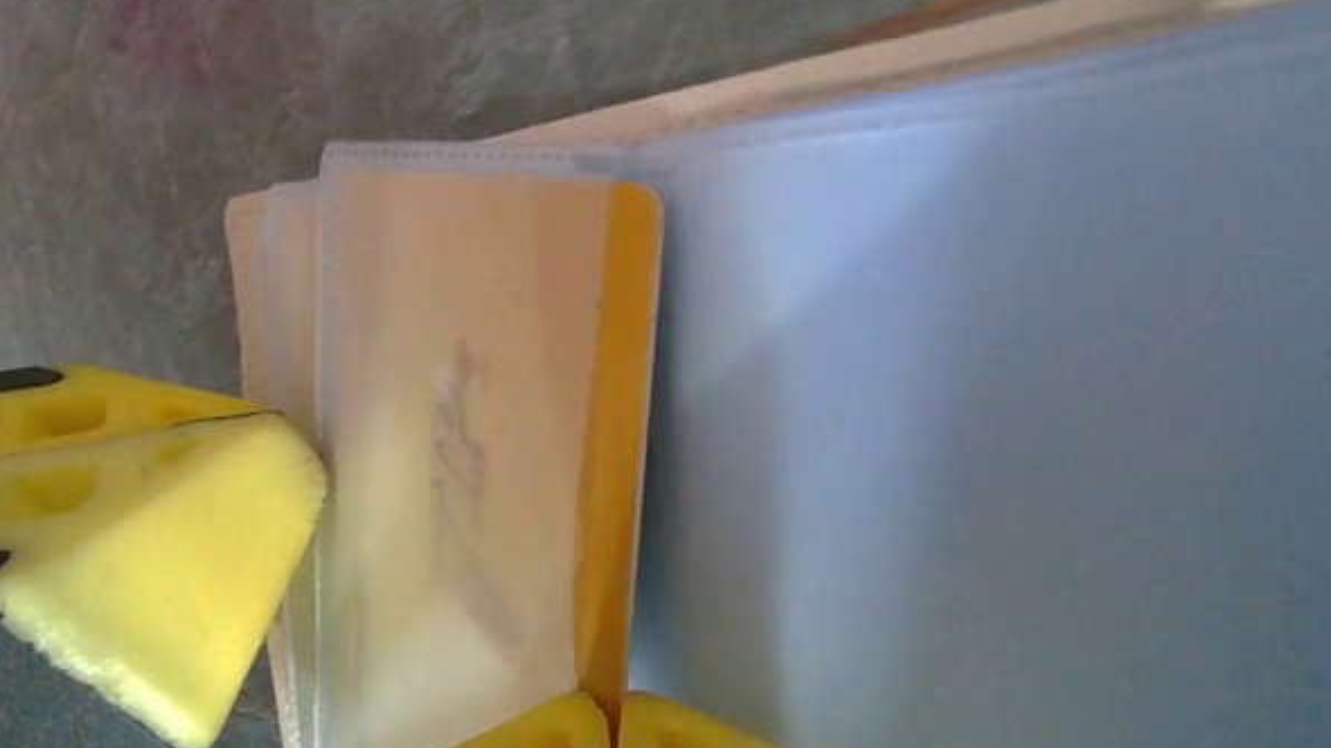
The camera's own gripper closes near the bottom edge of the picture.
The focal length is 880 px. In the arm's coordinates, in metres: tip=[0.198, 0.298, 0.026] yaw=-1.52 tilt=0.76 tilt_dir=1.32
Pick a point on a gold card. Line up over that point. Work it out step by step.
Gold card: pixel (618, 440)
Where the gripper would land: (668, 710)
Error right in the picture ≈ -0.002 m
Error up in the picture ≈ 0.031 m
Picture right, in the arm's axes = (cos(yaw), sin(yaw)) = (cos(-1.52), sin(-1.52)) = (0.051, -0.999)
Picture up, in the arm's axes = (-sin(yaw), cos(yaw)) = (0.999, 0.051)
Move = error right × picture right + error up × picture up = -0.002 × (0.051, -0.999) + 0.031 × (0.999, 0.051) = (0.031, 0.004) m
New position = tip + move = (0.198, 0.298) + (0.031, 0.004) = (0.229, 0.302) m
Length of the move = √(0.031² + 0.004²) = 0.031 m
Lined up already (within 0.02 m)? 0.031 ≥ 0.02, so no
